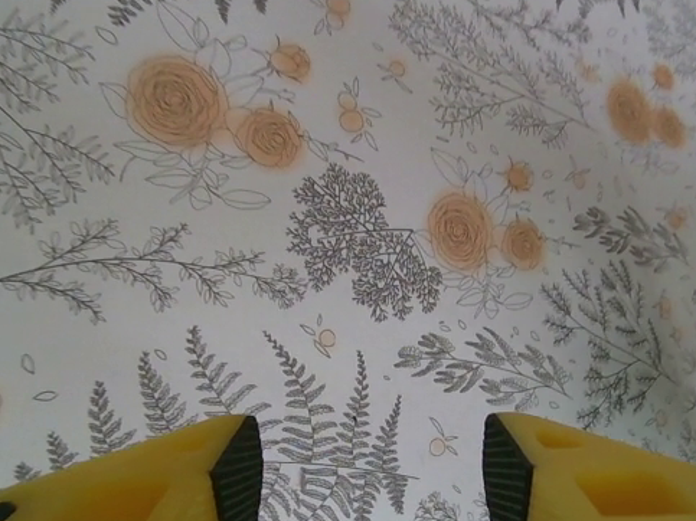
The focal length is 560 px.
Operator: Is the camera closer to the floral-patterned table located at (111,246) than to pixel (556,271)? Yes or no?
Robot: Yes.
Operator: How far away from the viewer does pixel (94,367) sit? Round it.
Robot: 20 cm.
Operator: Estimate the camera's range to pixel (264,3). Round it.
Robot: 25 cm.
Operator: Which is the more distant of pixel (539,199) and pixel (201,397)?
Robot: Pixel (539,199).
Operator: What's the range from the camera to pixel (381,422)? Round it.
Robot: 25 cm.
